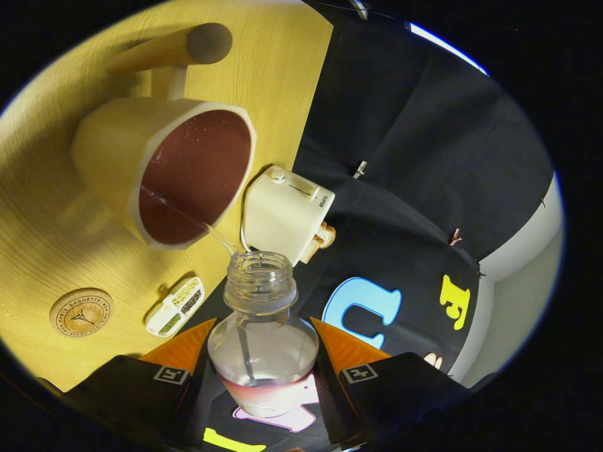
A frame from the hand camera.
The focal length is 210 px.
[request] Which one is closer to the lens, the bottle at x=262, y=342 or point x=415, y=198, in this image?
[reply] bottle at x=262, y=342
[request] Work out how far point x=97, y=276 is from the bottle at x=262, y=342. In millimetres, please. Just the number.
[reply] 181
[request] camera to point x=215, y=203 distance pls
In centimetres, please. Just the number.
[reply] 11.5
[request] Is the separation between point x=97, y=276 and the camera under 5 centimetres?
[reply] No.
